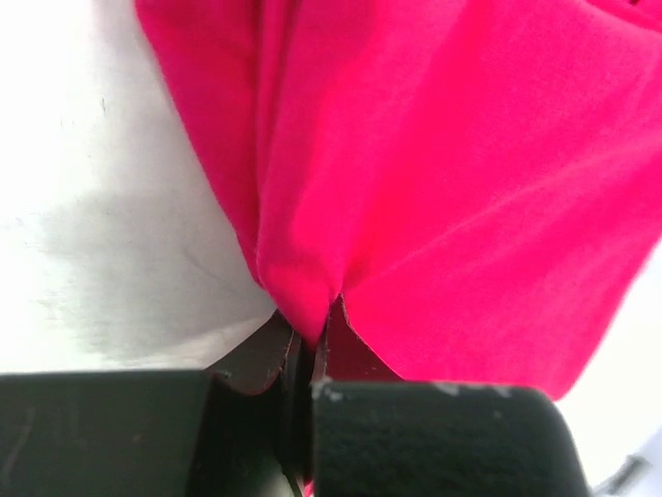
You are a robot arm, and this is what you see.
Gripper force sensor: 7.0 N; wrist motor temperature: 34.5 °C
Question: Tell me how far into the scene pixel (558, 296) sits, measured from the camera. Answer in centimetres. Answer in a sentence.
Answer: Pixel (558, 296) is at a depth of 20.6 centimetres.

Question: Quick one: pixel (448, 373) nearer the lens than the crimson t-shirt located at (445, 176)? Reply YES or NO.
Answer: NO

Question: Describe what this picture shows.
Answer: A close view from a gripper with dark jaws pinching a piece of bright fabric above a pale surface.

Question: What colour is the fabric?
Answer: Bright pinkish red

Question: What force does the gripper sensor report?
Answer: 7.0 N

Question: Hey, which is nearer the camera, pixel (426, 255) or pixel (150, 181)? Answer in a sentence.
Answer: In the depth comparison of pixel (426, 255) and pixel (150, 181), the closer one is pixel (150, 181).

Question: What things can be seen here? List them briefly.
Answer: Cloth, gripper jaws, pale surface

